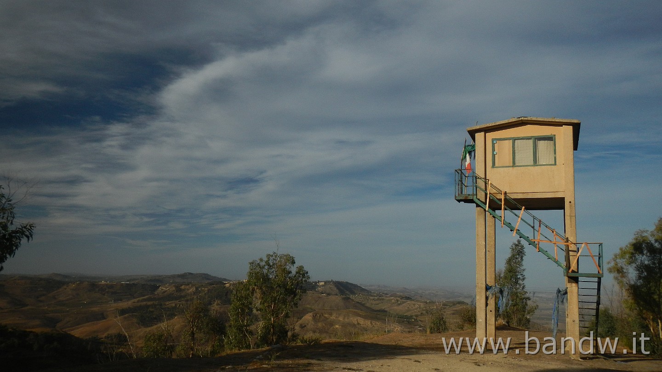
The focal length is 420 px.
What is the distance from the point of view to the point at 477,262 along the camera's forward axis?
721 inches

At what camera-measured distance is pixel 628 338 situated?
20.7m

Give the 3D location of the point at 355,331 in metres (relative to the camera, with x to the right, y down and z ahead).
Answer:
(3.37, 19.92, 57.09)

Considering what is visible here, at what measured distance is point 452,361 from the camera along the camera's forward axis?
48.2ft

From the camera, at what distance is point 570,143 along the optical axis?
17.5 meters

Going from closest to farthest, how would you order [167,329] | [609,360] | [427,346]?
1. [609,360]
2. [427,346]
3. [167,329]

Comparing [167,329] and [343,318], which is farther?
[343,318]

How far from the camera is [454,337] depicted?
71.8ft

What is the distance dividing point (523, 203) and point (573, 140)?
3.57 meters

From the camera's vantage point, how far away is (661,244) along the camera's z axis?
2133 centimetres

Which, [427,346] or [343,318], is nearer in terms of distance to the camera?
[427,346]

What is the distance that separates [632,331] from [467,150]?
13.0 m

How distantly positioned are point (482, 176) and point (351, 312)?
202ft

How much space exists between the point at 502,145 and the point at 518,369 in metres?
9.55

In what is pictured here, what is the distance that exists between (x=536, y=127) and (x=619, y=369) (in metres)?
9.83

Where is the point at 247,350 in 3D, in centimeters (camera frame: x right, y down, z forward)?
(-375, 734, 1862)

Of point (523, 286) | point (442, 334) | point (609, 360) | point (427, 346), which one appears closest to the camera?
point (609, 360)

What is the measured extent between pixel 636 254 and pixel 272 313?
19.4 meters

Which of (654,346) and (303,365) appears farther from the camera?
(654,346)

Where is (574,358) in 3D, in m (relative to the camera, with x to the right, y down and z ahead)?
(9.30, 6.61, 15.93)

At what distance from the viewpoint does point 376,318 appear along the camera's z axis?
7419cm

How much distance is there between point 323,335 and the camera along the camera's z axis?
5669 centimetres

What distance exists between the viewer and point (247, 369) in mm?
12102
